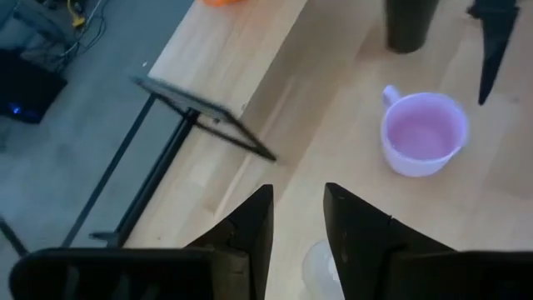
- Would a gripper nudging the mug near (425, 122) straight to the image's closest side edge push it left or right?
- Right
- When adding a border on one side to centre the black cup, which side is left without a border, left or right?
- Left
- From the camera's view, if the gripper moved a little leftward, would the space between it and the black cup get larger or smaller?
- Larger
